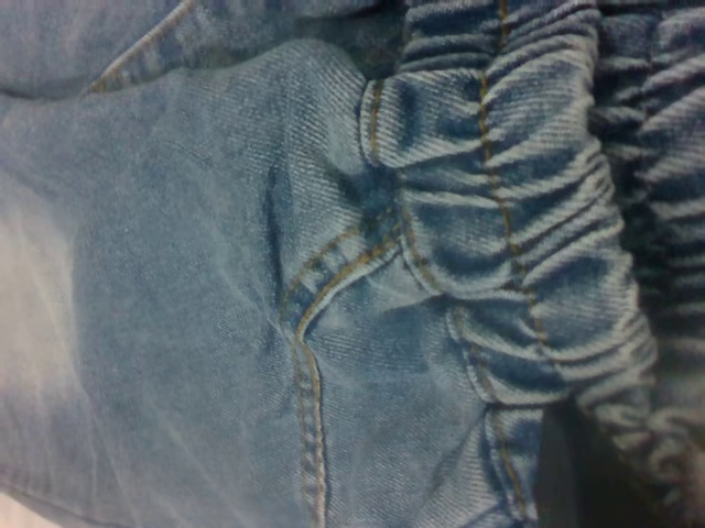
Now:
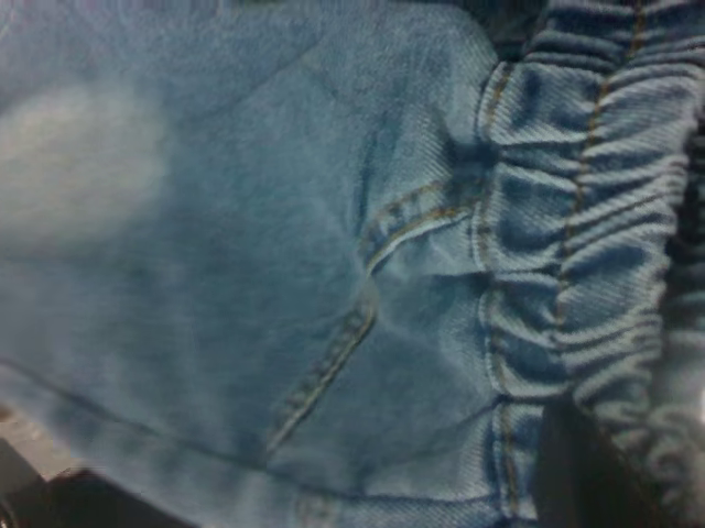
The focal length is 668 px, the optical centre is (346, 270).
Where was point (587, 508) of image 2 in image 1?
on the gripper
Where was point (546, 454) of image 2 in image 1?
on the gripper
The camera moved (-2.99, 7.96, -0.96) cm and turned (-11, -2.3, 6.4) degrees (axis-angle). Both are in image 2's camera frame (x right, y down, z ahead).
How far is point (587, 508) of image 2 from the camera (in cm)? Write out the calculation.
Match in image 1: it moves with the camera, so can't triangulate
Estimated depth ≈ 8.9 cm
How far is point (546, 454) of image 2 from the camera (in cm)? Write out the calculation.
Match in image 1: it moves with the camera, so can't triangulate
Estimated depth ≈ 11.8 cm
